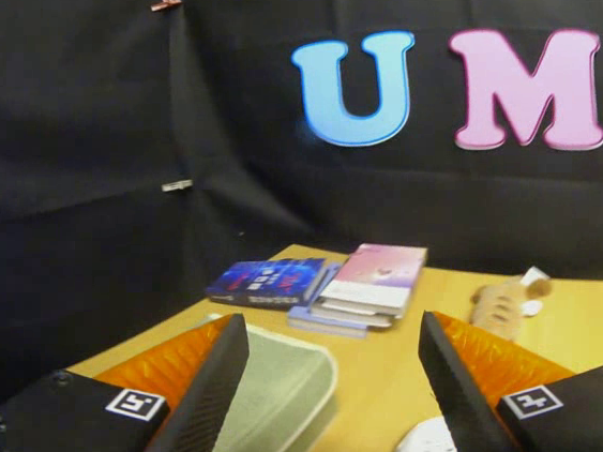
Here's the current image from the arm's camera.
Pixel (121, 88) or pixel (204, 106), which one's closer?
pixel (121, 88)
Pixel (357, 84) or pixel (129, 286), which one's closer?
pixel (357, 84)
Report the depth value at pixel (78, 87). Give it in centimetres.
89.8
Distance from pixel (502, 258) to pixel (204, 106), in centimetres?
114.4
